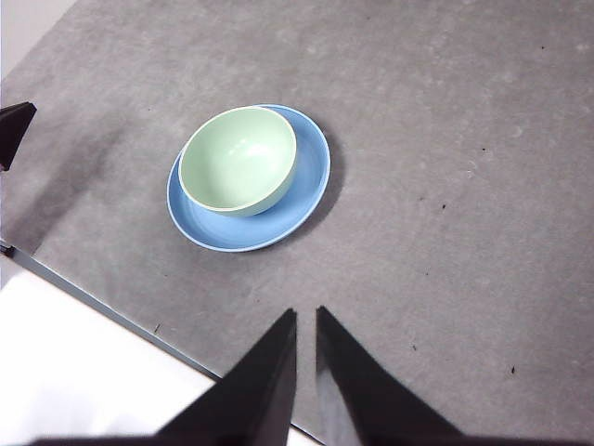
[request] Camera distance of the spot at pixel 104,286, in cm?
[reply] The depth is 49.3 cm.
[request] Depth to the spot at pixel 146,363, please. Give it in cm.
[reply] That's 43.7 cm.
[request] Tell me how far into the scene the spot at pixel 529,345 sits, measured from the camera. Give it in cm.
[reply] The depth is 36.3 cm.
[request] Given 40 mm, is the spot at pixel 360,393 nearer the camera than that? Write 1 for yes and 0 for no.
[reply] 0
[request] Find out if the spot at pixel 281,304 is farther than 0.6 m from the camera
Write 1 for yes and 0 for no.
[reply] 0
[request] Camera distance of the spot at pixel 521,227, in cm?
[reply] The spot at pixel 521,227 sits about 40.9 cm away.
